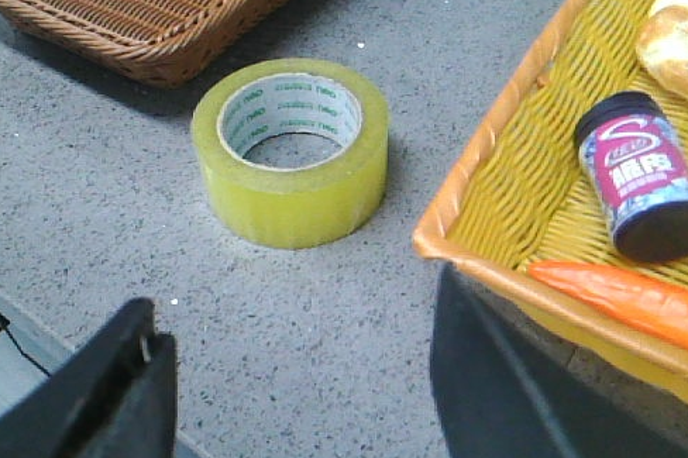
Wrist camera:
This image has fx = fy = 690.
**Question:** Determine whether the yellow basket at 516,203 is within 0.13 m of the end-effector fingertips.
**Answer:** no

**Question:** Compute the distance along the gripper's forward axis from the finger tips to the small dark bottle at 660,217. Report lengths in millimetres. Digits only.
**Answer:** 194

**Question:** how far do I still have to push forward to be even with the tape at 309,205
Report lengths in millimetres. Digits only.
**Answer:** 229

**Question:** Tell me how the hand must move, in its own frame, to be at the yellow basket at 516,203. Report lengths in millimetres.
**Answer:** right by 112, down by 76, forward by 223

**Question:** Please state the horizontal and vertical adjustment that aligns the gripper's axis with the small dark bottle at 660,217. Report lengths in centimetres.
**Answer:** right by 16.8, down by 7.0

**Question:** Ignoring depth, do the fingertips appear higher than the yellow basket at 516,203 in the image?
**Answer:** no

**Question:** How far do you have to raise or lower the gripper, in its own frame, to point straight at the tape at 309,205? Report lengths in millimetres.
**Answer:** down by 80

